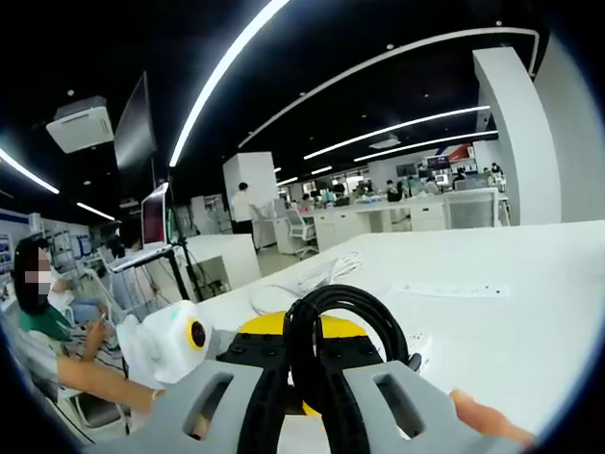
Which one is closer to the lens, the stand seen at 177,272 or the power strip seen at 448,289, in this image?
power strip
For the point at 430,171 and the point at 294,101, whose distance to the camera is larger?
point at 430,171
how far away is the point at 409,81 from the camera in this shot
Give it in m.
2.28
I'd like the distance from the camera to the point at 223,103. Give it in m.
2.64
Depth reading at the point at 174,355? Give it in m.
0.11
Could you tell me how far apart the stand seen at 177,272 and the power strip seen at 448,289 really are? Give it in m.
1.04
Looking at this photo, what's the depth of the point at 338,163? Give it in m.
5.20
